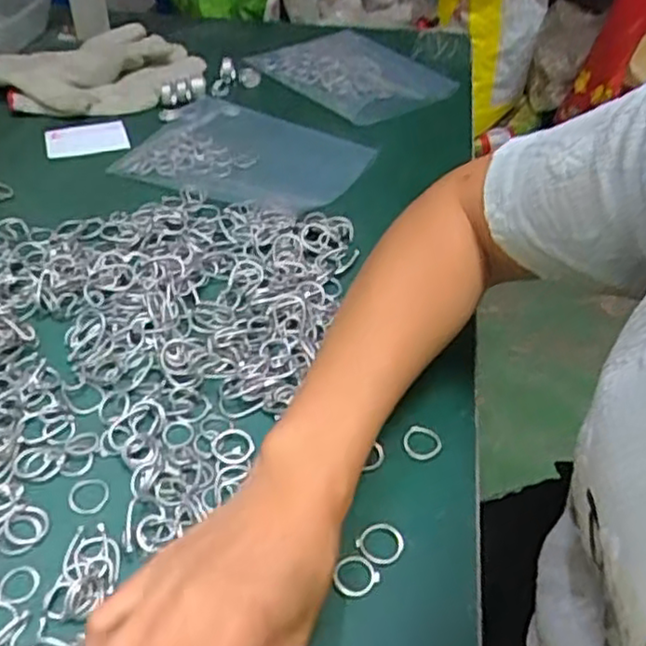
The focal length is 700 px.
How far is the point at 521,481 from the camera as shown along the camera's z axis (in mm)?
1367

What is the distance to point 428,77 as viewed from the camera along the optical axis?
2.510ft

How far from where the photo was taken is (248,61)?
0.75 metres

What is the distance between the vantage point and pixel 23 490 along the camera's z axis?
1.270ft

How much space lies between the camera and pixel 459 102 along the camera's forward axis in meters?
0.71

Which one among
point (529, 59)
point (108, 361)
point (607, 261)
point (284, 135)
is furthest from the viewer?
point (529, 59)

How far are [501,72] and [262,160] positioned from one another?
113.9cm

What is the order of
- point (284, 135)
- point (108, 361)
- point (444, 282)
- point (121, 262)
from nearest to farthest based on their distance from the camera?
1. point (444, 282)
2. point (108, 361)
3. point (121, 262)
4. point (284, 135)

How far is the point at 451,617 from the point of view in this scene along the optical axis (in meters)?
0.35

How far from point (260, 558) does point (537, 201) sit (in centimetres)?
21.6

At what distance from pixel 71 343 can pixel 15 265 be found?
0.10 m

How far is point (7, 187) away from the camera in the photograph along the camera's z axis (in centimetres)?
60.9

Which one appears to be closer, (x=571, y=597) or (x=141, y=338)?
(x=571, y=597)

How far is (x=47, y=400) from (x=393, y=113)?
1.428 feet

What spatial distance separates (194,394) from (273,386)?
50mm

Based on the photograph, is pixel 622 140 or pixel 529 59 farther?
pixel 529 59

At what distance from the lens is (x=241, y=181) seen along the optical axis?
1.990 ft

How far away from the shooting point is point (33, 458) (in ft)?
1.33

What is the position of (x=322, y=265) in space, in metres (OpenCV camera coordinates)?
(0.000, -0.043, 0.527)

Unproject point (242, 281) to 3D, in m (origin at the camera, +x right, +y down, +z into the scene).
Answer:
(-0.058, -0.030, 0.507)

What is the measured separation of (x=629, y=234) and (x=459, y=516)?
0.565 feet

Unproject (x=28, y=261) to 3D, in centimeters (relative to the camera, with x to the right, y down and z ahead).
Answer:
(-22.0, -4.6, 52.6)

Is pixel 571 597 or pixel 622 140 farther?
pixel 571 597
